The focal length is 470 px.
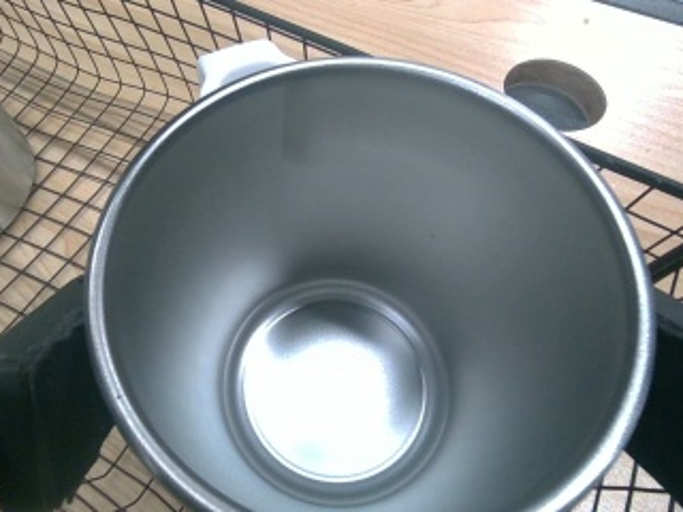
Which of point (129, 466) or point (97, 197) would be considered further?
point (97, 197)

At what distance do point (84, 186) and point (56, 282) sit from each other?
0.05 meters

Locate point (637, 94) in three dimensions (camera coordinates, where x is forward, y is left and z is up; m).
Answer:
(0.245, -0.149, 0.082)

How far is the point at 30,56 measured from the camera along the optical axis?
233 mm

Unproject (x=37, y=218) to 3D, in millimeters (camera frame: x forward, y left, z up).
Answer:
(188, 130, 16)

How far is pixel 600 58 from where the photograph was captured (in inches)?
10.10

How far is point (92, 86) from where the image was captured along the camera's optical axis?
0.738 ft

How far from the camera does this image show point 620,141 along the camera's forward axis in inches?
9.07

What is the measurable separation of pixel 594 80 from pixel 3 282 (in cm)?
29.4

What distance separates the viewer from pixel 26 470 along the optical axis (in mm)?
58

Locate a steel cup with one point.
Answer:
(368, 289)

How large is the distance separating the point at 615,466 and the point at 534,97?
0.18 meters

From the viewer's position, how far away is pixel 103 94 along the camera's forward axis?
0.22 meters

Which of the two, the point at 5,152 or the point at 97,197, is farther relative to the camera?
the point at 97,197

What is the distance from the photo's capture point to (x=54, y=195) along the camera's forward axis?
19.4 centimetres

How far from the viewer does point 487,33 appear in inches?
10.28

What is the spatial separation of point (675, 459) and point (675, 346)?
0.056 ft
